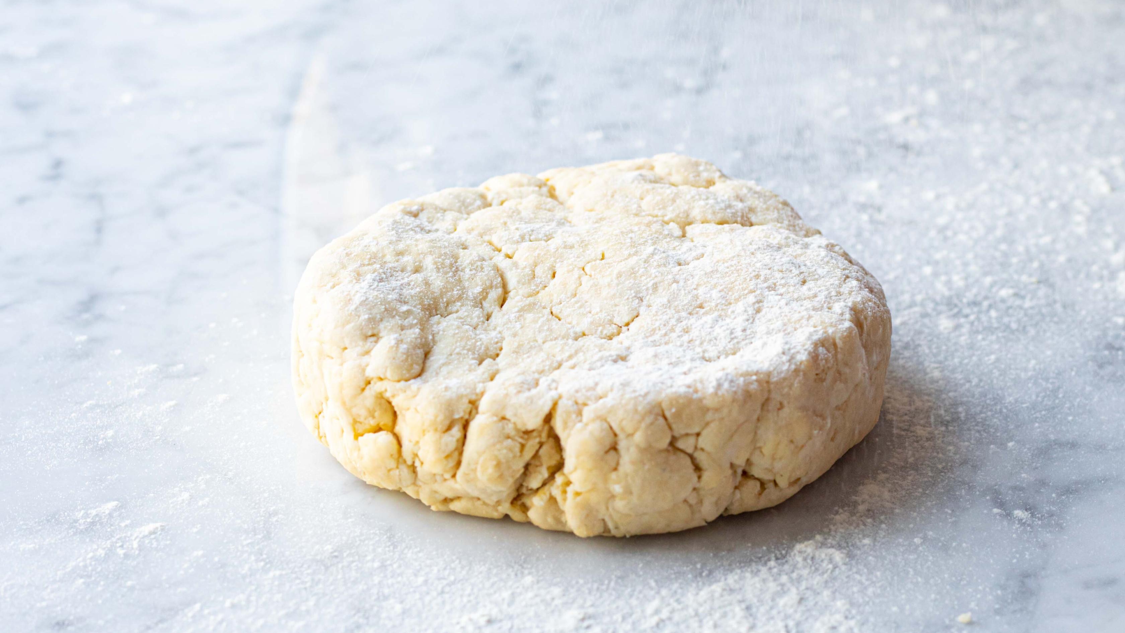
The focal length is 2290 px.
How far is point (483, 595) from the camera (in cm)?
55.8
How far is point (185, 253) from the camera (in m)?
0.67
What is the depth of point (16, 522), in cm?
57.3
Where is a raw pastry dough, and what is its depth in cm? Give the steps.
Location: (589, 349)
Opposite edges: (294, 349), (888, 349)
Size in pixels = 888 - 294 = 594 px
Physical size ~ 15.2 cm
Distance from the camera = focal length * physical size / size in pixels = 2290 * 15.2 / 594 = 58.6 cm
